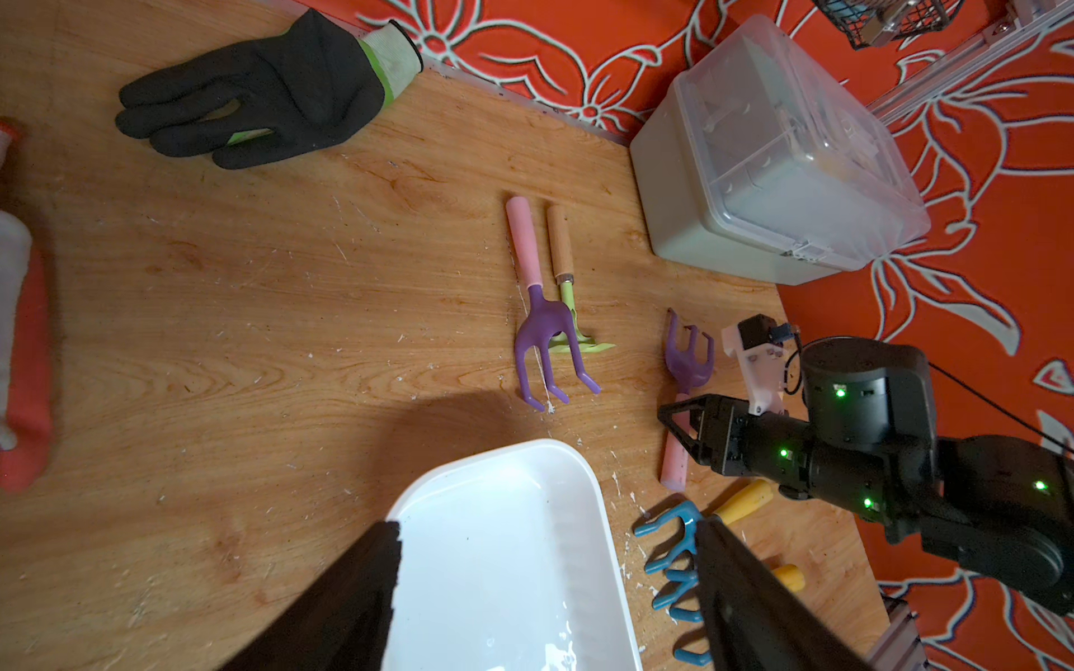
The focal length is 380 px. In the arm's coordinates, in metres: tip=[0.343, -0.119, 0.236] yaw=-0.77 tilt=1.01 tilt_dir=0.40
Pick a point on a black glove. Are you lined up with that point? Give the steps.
Black glove: pixel (311, 82)
Spot straight below the gripper: (378, 519)
Offset right in the image ≈ -0.113 m
Offset up in the image ≈ 0.310 m
Image right, in the arm's axes = (cos(yaw), sin(yaw)) = (cos(-0.77), sin(-0.77)) = (0.718, -0.696)
Image up, in the arm's axes = (-sin(yaw), cos(yaw)) = (0.696, 0.718)
Move = offset right · image right + offset up · image up = -0.113 · (0.718, -0.696) + 0.310 · (0.696, 0.718) = (0.135, 0.301) m
Target = tip + move = (0.343, -0.119) + (0.135, 0.301) = (0.478, 0.182) m
Length of the move = √(0.135² + 0.301²) = 0.330 m
Lined up (within 0.02 m)? 0.330 ≥ 0.02, so no
